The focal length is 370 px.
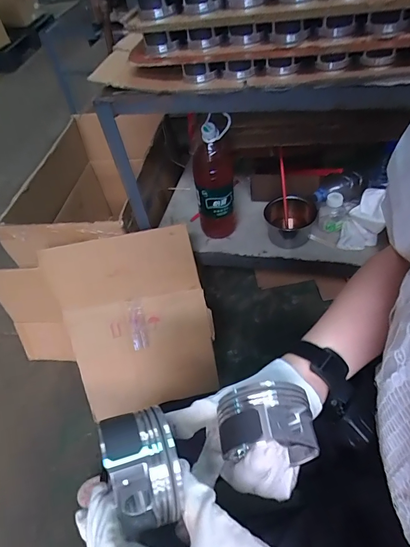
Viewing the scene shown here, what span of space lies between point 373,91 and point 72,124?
3.209ft

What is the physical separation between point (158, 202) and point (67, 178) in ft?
1.32

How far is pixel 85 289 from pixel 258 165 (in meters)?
0.58

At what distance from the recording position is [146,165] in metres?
1.16

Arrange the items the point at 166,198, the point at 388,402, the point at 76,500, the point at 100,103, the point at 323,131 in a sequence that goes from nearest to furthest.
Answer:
the point at 388,402, the point at 100,103, the point at 323,131, the point at 76,500, the point at 166,198

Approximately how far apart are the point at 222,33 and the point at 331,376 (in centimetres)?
57.9

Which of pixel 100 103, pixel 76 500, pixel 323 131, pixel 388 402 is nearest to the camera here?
pixel 388 402

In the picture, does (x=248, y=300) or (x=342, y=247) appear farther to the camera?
(x=248, y=300)

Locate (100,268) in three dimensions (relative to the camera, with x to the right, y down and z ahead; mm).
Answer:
(-276, -14, 984)

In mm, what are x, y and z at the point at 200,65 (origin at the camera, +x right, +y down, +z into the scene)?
(-8, -367, 658)

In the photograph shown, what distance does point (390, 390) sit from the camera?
0.30 m

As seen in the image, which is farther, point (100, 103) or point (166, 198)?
point (166, 198)

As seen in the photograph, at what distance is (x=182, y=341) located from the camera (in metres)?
1.08

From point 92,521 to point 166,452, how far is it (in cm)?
6.0

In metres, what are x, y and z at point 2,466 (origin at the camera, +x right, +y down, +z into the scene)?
(-0.556, 0.529, 1.018)

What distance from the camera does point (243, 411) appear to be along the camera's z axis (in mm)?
274

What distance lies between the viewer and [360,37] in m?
0.58

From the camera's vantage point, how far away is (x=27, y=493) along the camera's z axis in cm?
100.2

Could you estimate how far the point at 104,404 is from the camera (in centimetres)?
106.1

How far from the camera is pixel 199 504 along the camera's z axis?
23.9 cm

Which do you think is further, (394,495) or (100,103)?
(100,103)

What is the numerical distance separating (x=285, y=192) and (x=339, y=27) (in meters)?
0.44

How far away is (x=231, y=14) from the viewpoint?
0.60 metres
